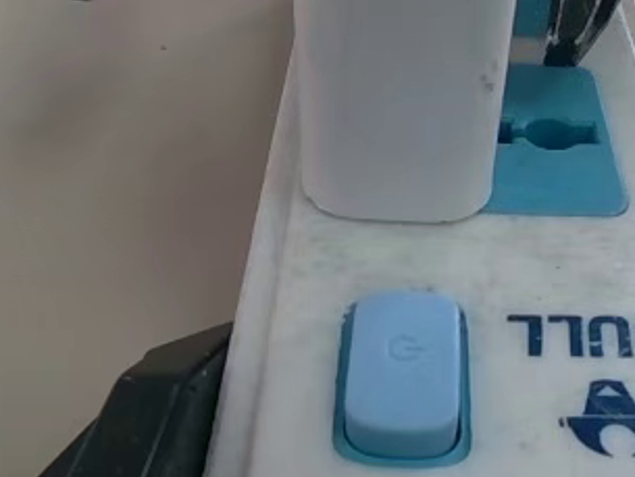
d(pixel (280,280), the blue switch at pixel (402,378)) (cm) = 2
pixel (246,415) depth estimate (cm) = 8
